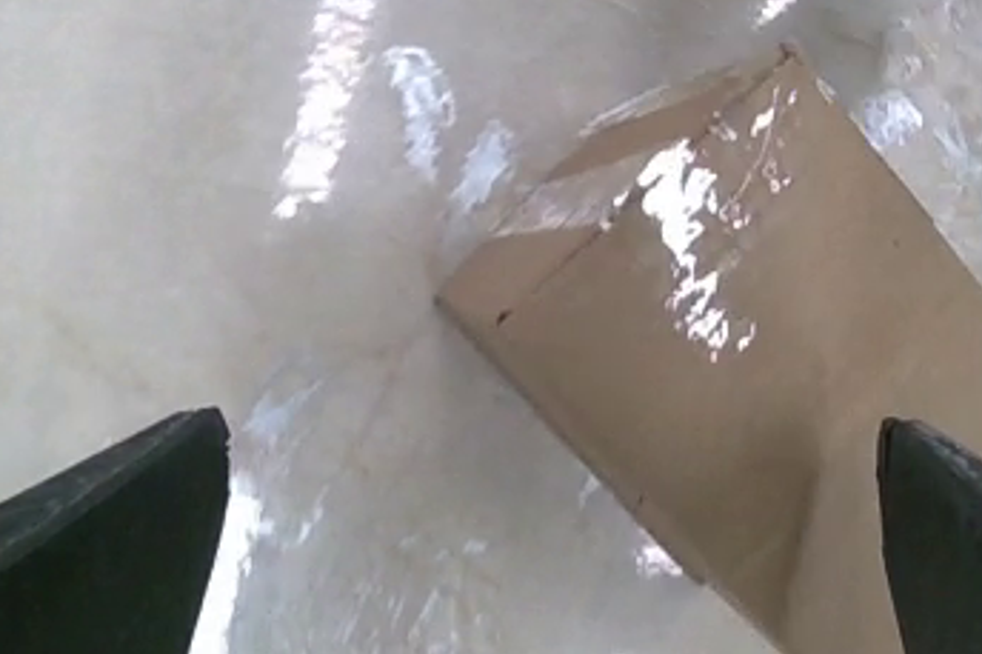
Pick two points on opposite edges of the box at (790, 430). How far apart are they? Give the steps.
True size ≈ 6.2 cm
Edge pixels: (662, 547), (966, 271)
Apparent size = √((966 - 662)² + (547 - 271)²) = 411 px
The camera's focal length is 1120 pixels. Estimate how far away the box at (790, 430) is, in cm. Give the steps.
Depth = focal length × true size / apparent size = 1120 × 6.2 / 411 = 16.9 cm
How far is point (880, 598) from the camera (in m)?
0.17
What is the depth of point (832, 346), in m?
0.17
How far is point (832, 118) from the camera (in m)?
0.16
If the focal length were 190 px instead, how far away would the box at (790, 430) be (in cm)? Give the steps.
Depth = focal length × true size / apparent size = 190 × 6.2 / 411 = 2.9 cm
